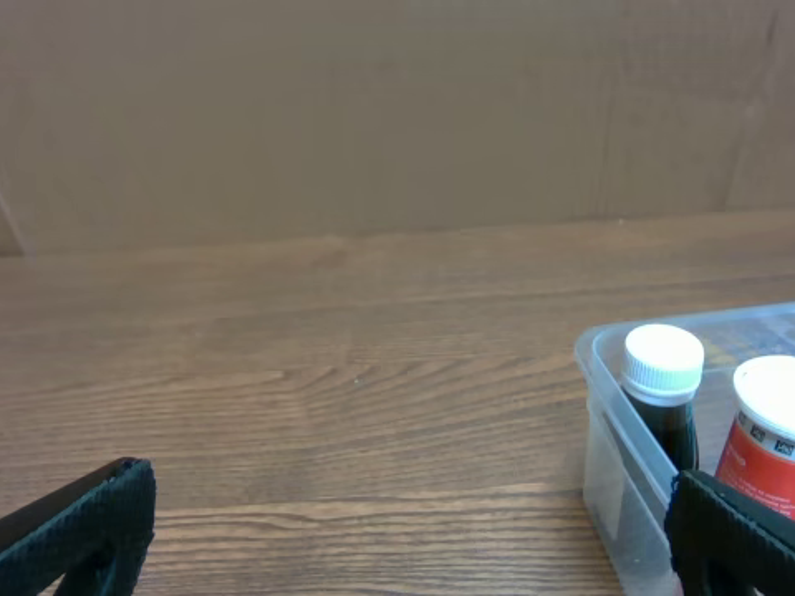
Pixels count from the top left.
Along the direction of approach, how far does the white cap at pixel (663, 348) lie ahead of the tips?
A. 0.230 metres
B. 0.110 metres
B. 0.110 metres
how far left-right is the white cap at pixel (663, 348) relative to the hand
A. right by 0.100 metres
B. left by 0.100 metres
A. right by 0.100 metres
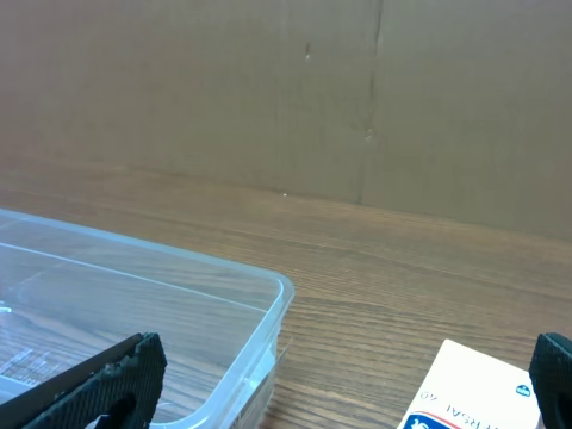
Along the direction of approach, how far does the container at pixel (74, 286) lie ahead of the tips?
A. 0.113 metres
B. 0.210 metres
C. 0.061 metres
B. 0.210 metres
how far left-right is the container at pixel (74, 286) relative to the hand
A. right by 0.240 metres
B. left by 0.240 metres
B. left by 0.240 metres
